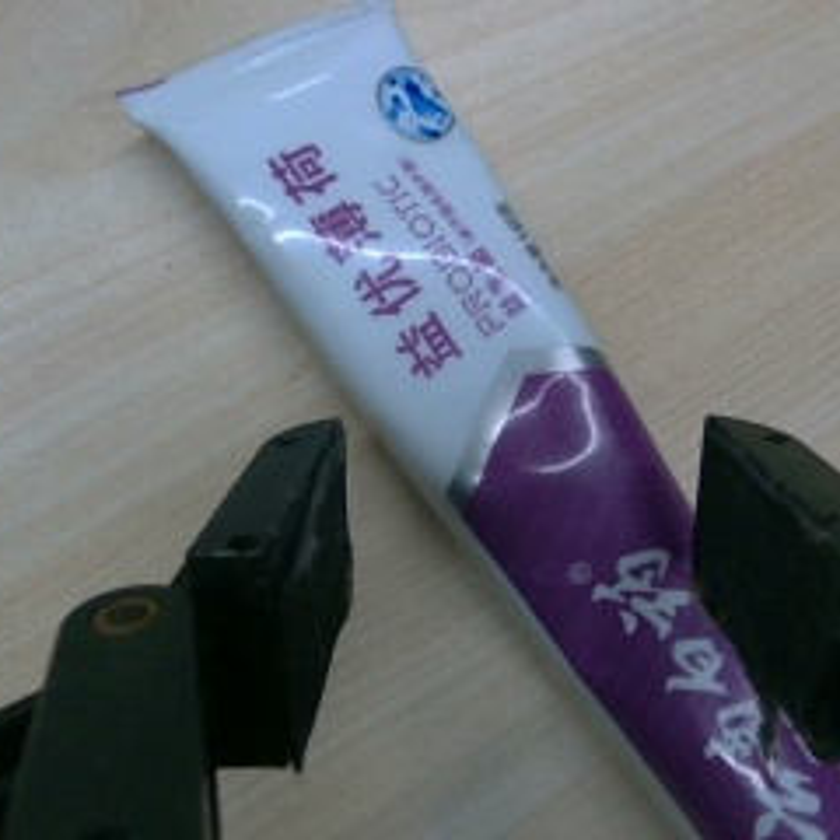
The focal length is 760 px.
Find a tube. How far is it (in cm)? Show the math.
Location: (309, 124)
Edge pixels: (443, 509), (615, 376)
Span in the image = sqrt((615 - 443)**2 + (509 - 376)**2) = 217 px
True span ~ 3.3 cm
Depth = focal length * true span / span in the image = 760 * 3.3 / 217 = 11.6 cm
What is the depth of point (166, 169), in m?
0.118
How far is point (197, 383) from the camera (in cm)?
12.0
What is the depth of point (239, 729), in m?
0.071
